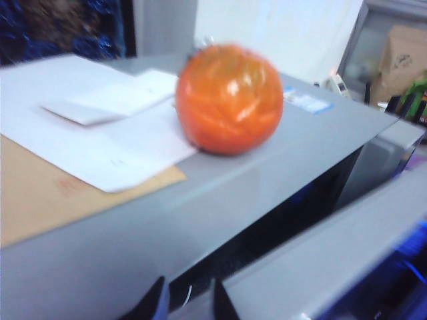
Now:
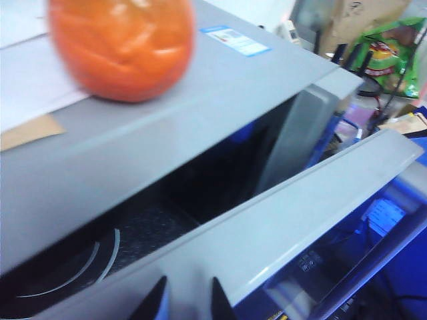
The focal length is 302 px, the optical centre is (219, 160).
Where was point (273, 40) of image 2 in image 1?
[331, 97]
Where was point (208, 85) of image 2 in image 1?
[286, 139]
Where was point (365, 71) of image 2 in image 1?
[421, 119]
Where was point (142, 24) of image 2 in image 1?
[251, 99]
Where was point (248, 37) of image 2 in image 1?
[310, 96]
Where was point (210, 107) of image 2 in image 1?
[291, 157]
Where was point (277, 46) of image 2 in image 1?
[336, 102]
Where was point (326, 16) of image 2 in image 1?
[374, 68]
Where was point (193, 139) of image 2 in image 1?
[282, 184]
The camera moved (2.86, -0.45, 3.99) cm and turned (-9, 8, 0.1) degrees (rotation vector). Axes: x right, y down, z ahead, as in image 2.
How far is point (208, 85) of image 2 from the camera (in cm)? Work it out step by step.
Same point in image 1: (286, 139)
Lens distortion: small
Without the rotation = (286, 139) rotated by (9, -8, -0.1) degrees = (244, 91)
Disparity in x = 244 - 208 = 36 px
Pixels from centre = 244 - 219 = 25 px
Depth = (focal length * move right - pixels from centre * move ahead) / disparity = (302 * 2.86 - 25 * 3.99) / 36 = (863.72 - 99.75) / 36 = 763.97 / 36 = 21.2 cm
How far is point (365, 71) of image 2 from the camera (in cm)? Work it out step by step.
Same point in image 1: (421, 119)
Lens distortion: small
Without the rotation = (421, 119) rotated by (9, -8, -0.1) degrees = (370, 74)
Disparity in x = 370 - 365 = 5 px, too small to triangulate
Estimated depth: about 80.6 cm
